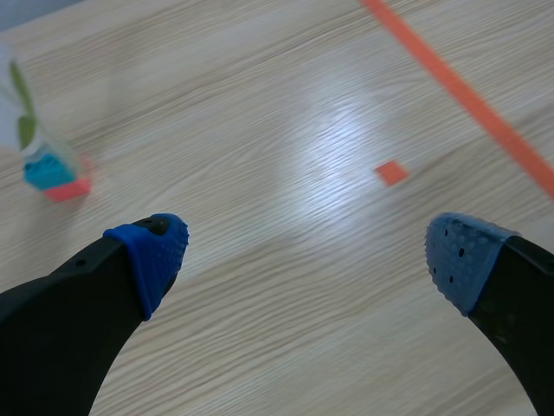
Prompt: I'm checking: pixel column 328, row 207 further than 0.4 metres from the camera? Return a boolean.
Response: False

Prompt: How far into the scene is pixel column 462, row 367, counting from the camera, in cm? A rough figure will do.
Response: Approximately 22 centimetres.

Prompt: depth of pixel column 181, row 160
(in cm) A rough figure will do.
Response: I'd estimate 31 centimetres.

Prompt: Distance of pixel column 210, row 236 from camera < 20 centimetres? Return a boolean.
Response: False

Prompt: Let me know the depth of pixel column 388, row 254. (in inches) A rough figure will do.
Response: It's 10 inches away.

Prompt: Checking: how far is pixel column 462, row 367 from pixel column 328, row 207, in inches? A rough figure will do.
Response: Straight line: 6 inches.

